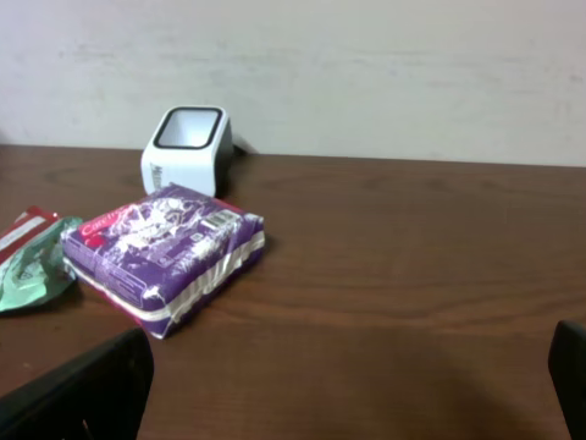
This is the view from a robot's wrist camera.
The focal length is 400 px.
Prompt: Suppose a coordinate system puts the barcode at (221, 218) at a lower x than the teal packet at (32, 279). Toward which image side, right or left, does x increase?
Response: left

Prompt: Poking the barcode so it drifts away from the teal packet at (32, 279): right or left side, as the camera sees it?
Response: left

